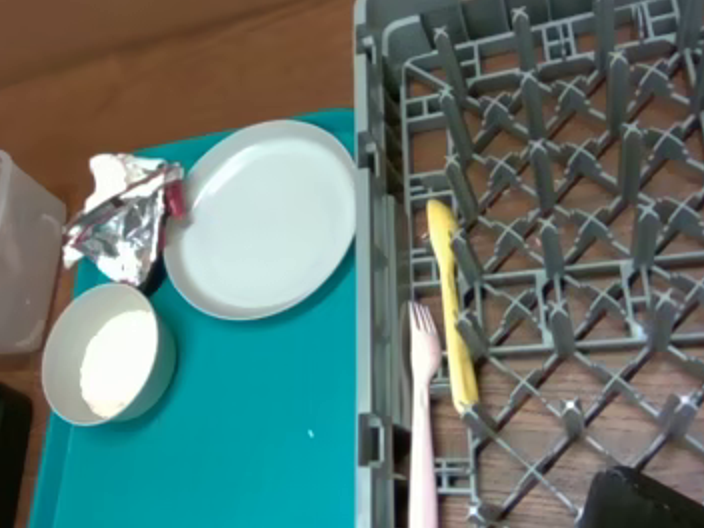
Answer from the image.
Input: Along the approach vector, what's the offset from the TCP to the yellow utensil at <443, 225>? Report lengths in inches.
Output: 14.0
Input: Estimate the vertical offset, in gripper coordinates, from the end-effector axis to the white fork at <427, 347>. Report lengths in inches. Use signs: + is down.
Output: 6.4
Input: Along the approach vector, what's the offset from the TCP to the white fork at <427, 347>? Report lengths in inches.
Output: 11.8
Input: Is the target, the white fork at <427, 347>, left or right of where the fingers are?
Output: right
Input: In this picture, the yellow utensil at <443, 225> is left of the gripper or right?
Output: right
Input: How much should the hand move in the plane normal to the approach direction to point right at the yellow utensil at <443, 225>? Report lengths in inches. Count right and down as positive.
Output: (4.4, 3.8)
